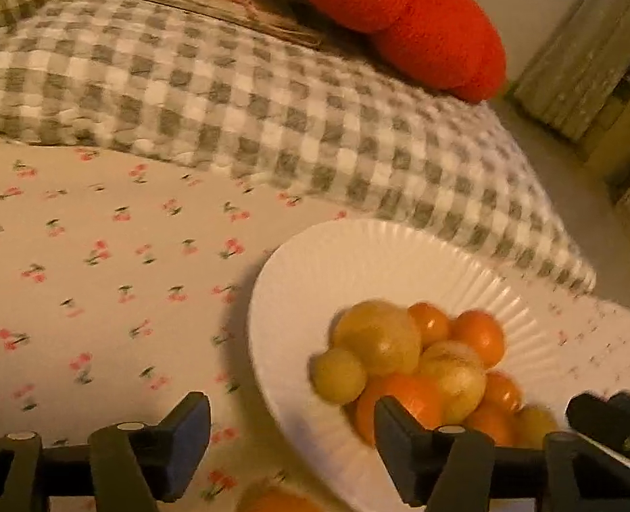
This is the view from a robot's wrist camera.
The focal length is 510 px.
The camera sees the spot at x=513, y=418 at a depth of 0.24 m.
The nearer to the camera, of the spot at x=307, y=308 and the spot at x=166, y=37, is the spot at x=307, y=308.
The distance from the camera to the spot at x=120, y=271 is 0.27 m.
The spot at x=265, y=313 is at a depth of 0.24 m.
